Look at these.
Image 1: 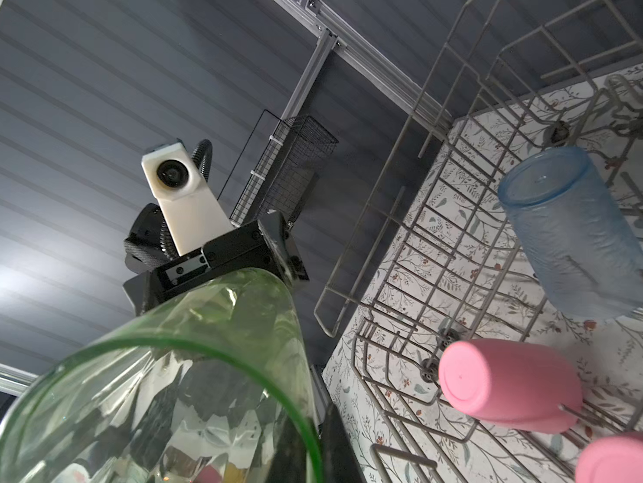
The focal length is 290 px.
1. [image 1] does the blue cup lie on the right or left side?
Right
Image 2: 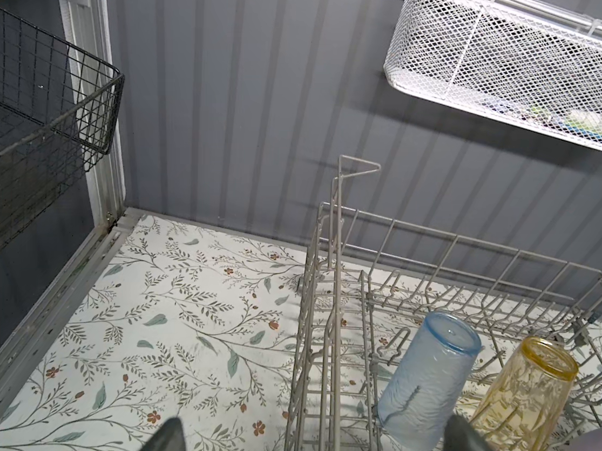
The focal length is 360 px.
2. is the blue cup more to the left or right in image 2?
Right
